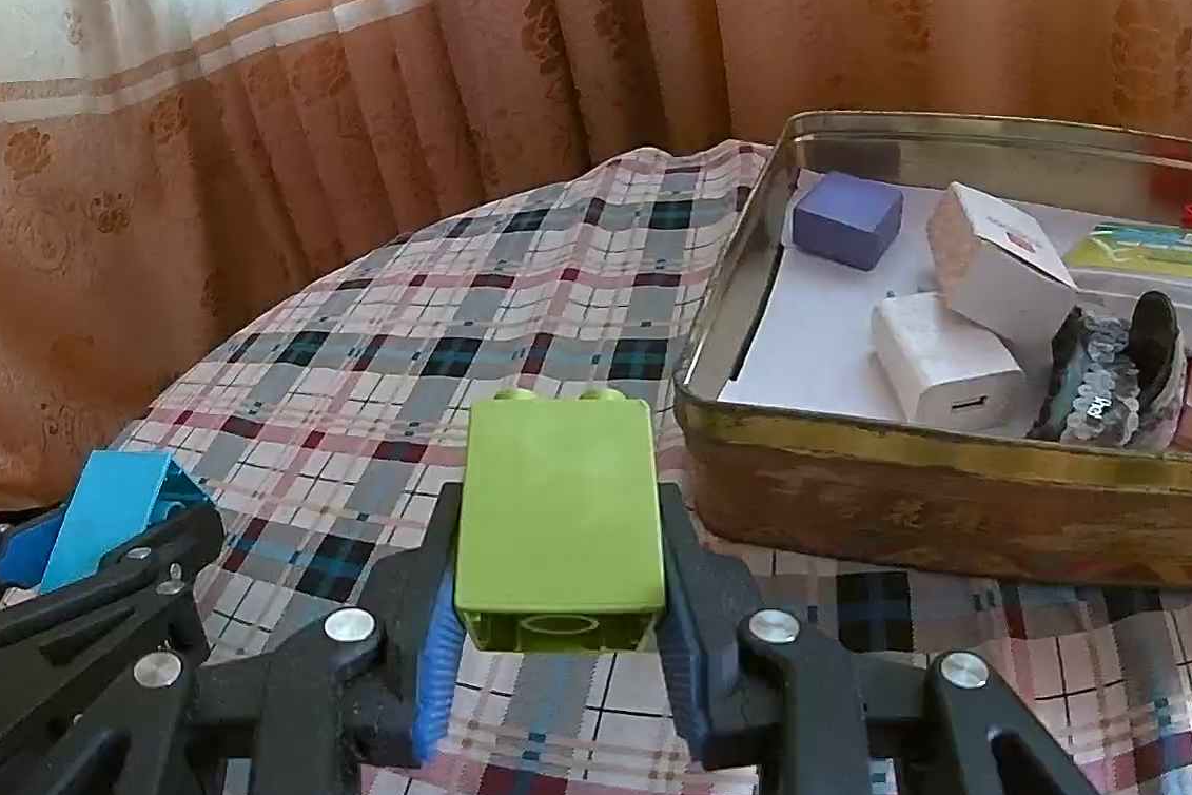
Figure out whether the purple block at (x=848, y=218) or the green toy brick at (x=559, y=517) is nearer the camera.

The closer one is the green toy brick.

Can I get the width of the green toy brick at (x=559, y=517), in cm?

Close to 3.1 cm.

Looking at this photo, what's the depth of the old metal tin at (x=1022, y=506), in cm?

I'd estimate 11.4 cm.

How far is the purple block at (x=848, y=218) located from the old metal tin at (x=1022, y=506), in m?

It comes to 0.155 m.

